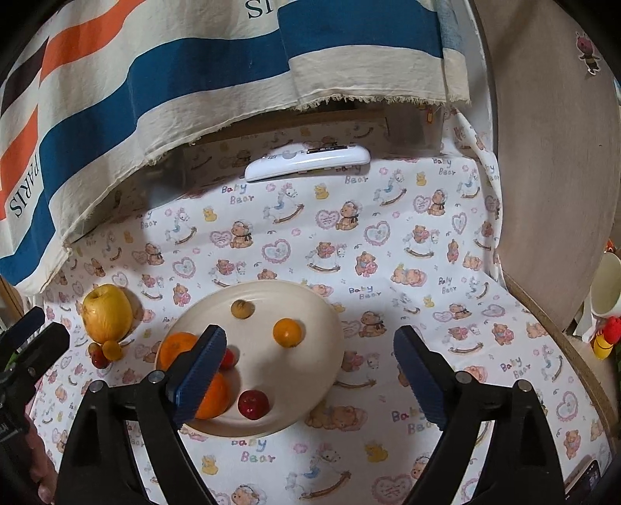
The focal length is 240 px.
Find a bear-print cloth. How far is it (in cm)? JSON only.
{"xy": [388, 241], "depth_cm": 30.3}
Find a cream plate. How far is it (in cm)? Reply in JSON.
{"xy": [330, 310], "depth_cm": 23.3}
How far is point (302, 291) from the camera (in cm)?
26.7
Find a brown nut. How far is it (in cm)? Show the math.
Location: (241, 310)
Endpoints: (230, 307), (254, 312)
Span in pixels = √((254 − 230)² + (312 − 307)²) = 25 px
Physical span ≈ 2.8 cm
Distance from the camera = focal length × physical span / span in pixels = 240 × 2.8 / 25 = 26.9 cm
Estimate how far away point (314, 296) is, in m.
0.256
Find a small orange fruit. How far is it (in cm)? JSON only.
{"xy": [287, 332], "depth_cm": 22.1}
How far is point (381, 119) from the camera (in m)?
0.334
